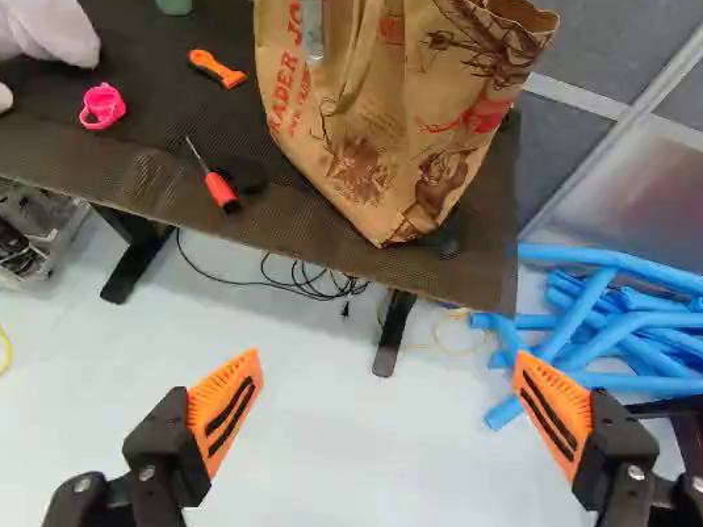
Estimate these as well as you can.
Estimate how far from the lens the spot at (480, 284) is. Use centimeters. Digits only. 45
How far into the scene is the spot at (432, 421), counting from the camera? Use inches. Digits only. 37
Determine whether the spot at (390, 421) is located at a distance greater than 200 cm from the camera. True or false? false
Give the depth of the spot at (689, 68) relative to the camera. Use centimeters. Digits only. 64
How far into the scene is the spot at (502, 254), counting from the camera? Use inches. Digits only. 19
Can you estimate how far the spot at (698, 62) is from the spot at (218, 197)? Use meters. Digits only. 1.03
